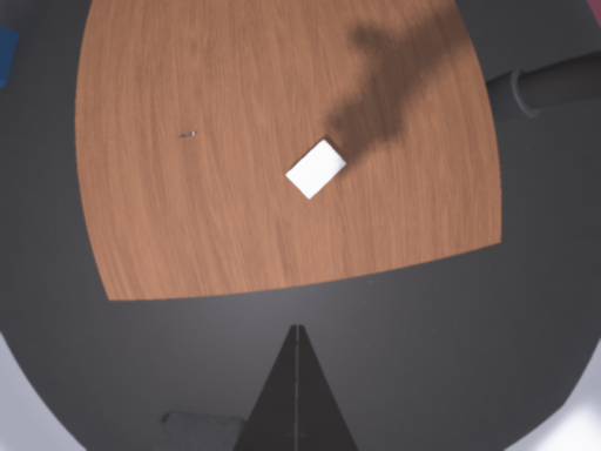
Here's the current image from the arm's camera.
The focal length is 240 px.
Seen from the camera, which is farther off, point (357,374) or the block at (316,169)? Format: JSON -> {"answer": "point (357,374)"}
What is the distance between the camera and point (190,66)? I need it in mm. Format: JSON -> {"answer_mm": 260}
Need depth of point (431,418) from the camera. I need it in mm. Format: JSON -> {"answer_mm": 1265}
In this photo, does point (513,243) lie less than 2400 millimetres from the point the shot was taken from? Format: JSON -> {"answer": true}
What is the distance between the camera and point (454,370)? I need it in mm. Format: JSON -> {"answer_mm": 1160}
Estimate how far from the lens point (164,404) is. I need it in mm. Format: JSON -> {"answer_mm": 1225}
